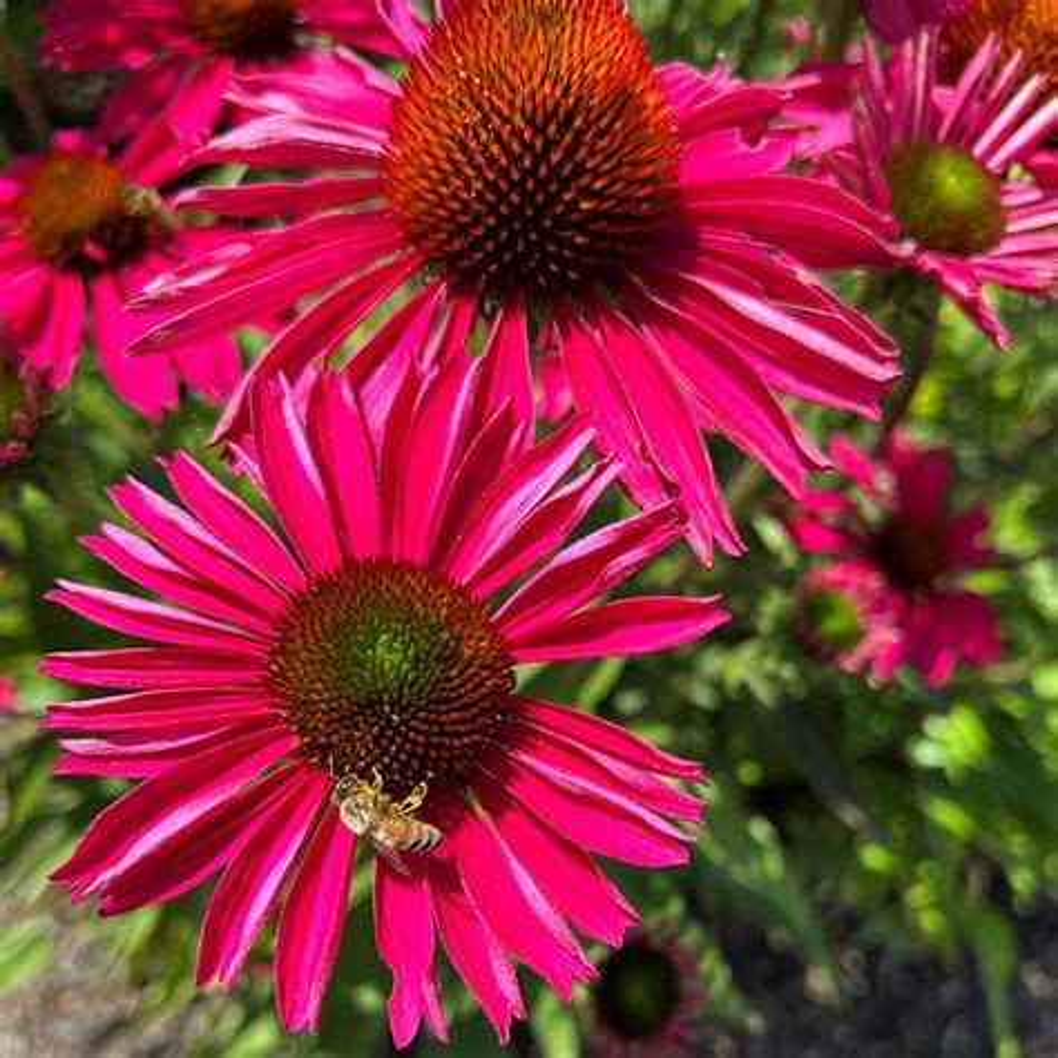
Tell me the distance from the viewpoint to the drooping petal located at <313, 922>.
Depth: 8.6 in.
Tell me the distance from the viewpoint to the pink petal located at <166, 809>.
Depth: 8.6 in.
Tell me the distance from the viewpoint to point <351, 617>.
Depth: 9.1 in.
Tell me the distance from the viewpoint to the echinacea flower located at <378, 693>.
Depth: 9.0 in.
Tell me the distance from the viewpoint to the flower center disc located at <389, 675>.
Depth: 9.0 in.
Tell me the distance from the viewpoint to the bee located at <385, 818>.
Depth: 8.6 in.
